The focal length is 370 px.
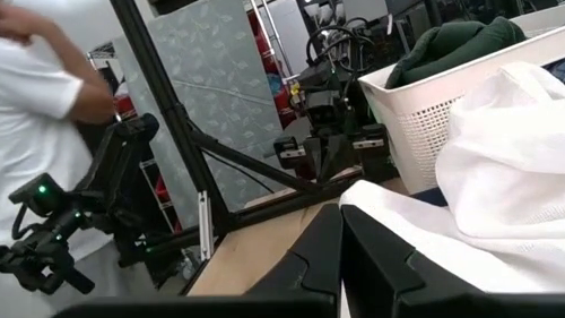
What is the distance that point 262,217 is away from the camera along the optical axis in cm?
81.6

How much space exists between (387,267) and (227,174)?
7.989ft

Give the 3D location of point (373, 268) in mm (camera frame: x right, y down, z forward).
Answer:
(18, 21, 70)

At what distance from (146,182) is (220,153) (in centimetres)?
213.5

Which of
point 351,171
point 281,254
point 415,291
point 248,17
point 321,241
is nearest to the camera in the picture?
point 415,291

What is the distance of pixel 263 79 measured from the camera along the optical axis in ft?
7.81

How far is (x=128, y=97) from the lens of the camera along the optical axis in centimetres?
258.0

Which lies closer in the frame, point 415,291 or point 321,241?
point 415,291

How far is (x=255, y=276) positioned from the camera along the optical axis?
575 millimetres

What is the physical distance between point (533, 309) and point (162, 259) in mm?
954

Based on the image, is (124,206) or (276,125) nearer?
(124,206)

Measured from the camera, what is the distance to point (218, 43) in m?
2.38

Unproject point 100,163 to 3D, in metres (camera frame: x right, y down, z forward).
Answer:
(-0.420, 0.010, 0.881)

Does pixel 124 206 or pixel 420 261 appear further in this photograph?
pixel 124 206

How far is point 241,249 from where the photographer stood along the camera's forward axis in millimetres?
707

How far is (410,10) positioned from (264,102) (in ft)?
4.24

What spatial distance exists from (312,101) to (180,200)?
222.4cm

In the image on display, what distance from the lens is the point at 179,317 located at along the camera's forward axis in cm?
3.5

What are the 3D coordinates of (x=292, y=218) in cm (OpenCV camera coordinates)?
(2.1, 12.3, 75.8)

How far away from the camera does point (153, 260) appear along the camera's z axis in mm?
904

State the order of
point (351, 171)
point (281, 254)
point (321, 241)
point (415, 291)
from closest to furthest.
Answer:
point (415, 291) → point (321, 241) → point (281, 254) → point (351, 171)

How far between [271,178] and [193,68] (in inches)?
71.96

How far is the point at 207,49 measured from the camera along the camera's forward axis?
239.5 cm
